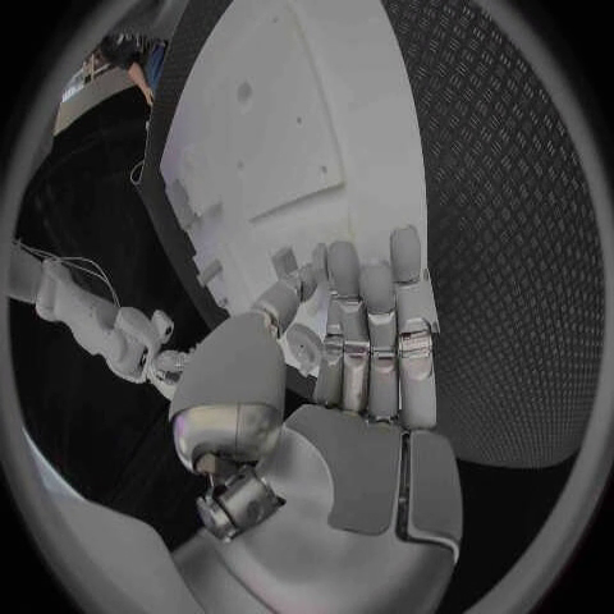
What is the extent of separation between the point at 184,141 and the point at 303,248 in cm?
20.3

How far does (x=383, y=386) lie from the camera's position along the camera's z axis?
82mm

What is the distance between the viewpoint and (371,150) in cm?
8.7

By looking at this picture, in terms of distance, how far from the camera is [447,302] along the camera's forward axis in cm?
11.1

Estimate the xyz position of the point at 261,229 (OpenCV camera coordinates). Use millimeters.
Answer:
(-51, -66, 171)

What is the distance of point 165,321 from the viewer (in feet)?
0.964

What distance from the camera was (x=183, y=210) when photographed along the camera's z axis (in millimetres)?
199

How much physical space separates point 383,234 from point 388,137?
0.054m

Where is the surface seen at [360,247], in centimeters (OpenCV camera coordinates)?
(3.9, -3.8, 12.8)

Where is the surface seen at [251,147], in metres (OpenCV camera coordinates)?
(-0.049, -0.108, 0.117)

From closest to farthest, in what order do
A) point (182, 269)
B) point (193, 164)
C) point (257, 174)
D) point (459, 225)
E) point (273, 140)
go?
point (459, 225), point (273, 140), point (257, 174), point (193, 164), point (182, 269)

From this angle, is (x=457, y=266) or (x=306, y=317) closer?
(x=457, y=266)

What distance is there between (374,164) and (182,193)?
0.836 ft

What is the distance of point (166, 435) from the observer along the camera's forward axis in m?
0.980

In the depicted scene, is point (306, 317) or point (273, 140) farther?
point (306, 317)

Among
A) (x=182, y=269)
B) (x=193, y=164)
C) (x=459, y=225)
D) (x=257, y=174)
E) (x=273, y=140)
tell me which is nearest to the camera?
(x=459, y=225)

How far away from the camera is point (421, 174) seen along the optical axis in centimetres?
8.0

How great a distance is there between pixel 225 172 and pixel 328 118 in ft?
0.391

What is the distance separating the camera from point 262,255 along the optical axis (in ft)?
0.615

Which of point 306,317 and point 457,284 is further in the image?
point 306,317

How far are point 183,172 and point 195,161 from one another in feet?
0.127

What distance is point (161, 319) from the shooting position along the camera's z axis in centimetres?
29.4

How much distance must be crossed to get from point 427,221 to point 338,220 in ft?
0.207
